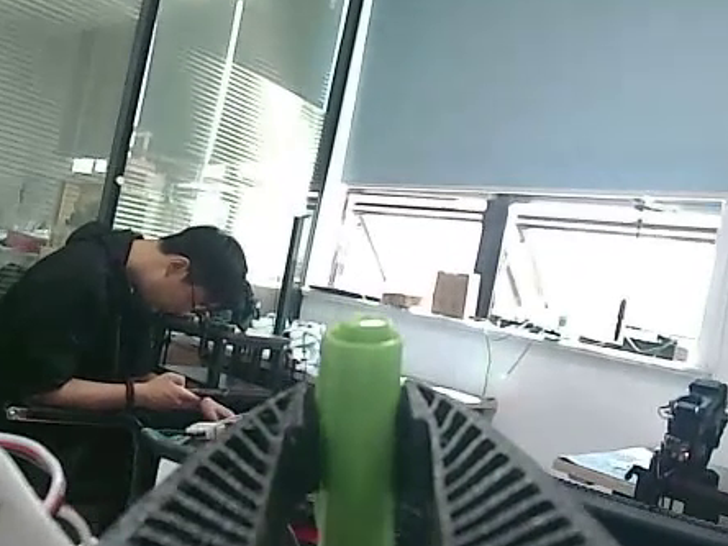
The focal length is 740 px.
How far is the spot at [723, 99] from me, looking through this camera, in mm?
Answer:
2201 mm
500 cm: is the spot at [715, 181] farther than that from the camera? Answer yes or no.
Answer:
no
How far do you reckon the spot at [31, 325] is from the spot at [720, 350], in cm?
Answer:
182.8 cm
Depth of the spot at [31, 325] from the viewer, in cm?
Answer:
157.1 cm
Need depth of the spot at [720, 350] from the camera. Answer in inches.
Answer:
83.8 in
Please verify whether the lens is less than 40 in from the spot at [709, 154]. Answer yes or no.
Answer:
no
